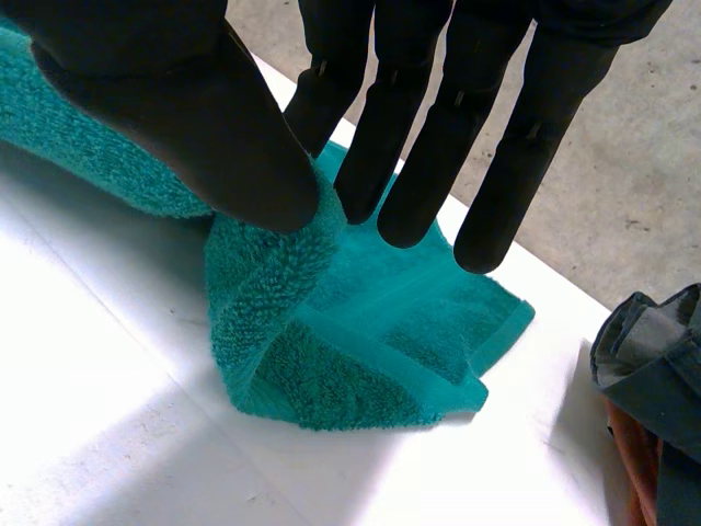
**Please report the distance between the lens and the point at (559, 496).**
It's roughly 0.234m from the lens.

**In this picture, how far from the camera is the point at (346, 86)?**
0.136m.

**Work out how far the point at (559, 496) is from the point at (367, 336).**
Somewhere around 0.136m.

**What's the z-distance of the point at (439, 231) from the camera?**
It's 0.434m away.

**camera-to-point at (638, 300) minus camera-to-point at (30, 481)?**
My estimate is 0.211m.

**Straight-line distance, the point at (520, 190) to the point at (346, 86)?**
My estimate is 0.062m.

